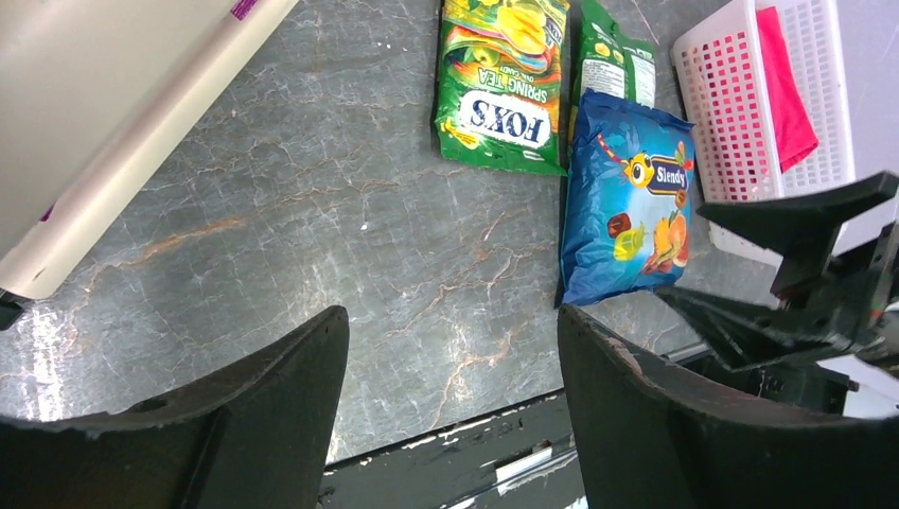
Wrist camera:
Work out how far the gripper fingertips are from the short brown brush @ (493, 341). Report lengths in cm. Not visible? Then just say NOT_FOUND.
NOT_FOUND
Left or right of the gripper: the blue fruit-print bag @ (626, 202)? Not visible? Then just say NOT_FOUND.
Right
